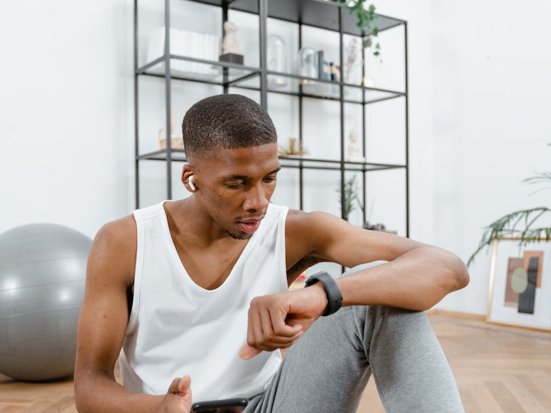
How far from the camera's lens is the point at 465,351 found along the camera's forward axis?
3255mm

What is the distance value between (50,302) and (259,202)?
5.62 feet

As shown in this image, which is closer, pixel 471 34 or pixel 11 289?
pixel 11 289

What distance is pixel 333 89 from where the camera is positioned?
4.11 m

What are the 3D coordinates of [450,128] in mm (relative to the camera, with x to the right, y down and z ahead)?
(1325, -589, 4698)

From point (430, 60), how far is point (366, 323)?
4.20 meters

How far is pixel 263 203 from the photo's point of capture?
111 centimetres

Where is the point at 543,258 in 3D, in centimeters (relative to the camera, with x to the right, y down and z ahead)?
(172, 33, 400)

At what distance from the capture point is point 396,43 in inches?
188

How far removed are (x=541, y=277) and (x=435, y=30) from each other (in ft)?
6.86

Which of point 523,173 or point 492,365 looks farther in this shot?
point 523,173

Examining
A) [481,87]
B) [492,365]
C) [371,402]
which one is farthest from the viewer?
[481,87]

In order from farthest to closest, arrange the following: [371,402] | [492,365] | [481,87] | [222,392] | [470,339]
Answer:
[481,87]
[470,339]
[492,365]
[371,402]
[222,392]

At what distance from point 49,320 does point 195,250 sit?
1.56 meters

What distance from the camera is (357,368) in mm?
1111

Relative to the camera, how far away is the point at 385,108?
4.69 metres

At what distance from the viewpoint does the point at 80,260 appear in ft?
8.66

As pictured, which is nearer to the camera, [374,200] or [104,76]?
[104,76]

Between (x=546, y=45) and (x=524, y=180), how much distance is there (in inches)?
34.8

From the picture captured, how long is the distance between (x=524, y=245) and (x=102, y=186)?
8.65ft

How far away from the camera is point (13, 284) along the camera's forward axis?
2484 mm

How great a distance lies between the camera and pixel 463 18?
4640 millimetres

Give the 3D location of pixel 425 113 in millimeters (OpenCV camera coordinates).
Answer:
(1168, -726, 4851)
